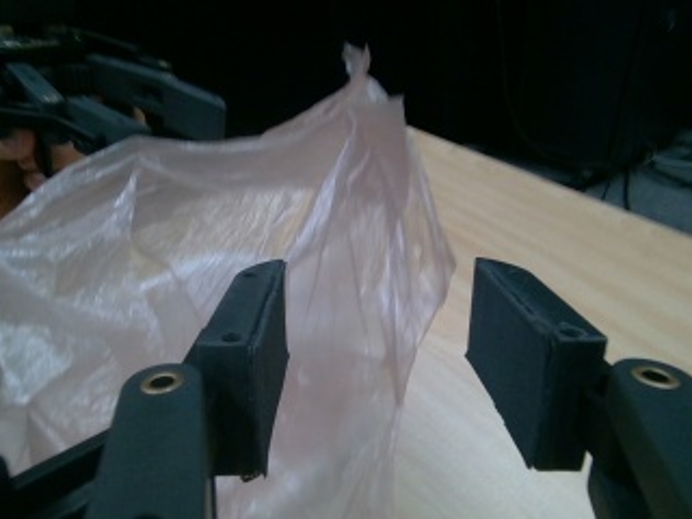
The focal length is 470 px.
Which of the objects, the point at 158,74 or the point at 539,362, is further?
the point at 158,74

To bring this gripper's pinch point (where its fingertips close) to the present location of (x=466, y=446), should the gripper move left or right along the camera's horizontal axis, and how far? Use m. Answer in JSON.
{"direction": "right", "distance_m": 0.069}

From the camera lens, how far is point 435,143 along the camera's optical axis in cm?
63.6

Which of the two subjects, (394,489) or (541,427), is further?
(394,489)

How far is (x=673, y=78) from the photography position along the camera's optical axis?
1.542 m

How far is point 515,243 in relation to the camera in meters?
0.451

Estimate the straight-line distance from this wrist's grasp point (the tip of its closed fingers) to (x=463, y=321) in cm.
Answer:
28.7

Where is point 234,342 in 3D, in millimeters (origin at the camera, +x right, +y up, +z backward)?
(-17, -12, -70)

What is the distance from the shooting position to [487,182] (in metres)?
0.543

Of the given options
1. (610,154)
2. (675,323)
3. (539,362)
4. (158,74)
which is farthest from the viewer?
(610,154)

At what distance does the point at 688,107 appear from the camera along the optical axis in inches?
68.28

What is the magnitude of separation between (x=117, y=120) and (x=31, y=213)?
52 millimetres

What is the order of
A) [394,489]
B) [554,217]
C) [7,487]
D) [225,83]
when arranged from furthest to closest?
[225,83] → [554,217] → [394,489] → [7,487]

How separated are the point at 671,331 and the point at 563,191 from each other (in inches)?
8.14

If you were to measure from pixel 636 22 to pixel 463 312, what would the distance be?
1290 mm

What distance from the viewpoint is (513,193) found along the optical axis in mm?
518

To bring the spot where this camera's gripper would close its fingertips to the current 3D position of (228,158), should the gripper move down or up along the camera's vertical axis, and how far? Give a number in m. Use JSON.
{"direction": "up", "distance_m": 0.051}

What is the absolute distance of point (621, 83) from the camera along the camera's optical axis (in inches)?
53.63

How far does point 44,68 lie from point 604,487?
28.5cm

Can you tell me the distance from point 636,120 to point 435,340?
1519mm

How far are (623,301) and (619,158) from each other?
4.654 ft

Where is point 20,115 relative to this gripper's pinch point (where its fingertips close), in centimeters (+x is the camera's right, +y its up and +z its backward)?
(-14.7, 6.8, -8.6)

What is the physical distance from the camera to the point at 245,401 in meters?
0.071

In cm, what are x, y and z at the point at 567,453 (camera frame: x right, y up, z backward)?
(3.6, -3.1, -7.6)

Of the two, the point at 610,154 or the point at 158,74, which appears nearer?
the point at 158,74

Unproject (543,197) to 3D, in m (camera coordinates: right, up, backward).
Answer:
(0.212, 0.066, -0.506)

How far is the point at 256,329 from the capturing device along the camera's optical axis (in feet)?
0.244
